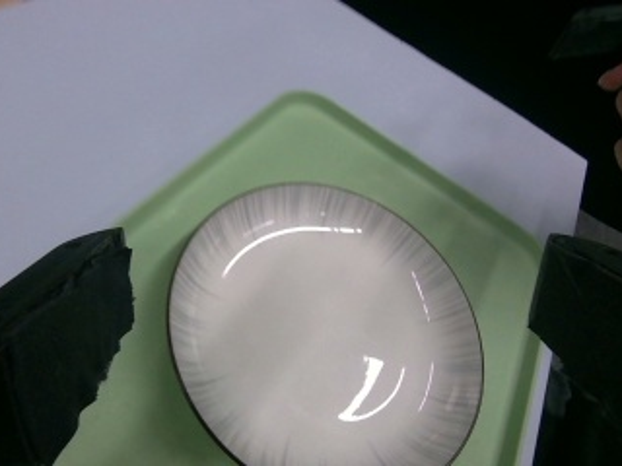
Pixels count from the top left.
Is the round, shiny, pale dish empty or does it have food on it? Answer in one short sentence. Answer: It is empty, with no food on the part in view.
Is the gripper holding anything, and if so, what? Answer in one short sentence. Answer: The gripper isn't holding anything; its jaws are apart.
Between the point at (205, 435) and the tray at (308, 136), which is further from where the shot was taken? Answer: the tray at (308, 136)
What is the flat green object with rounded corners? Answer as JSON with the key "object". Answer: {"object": "tray"}
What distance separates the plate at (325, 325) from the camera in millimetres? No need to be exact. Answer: 258 mm
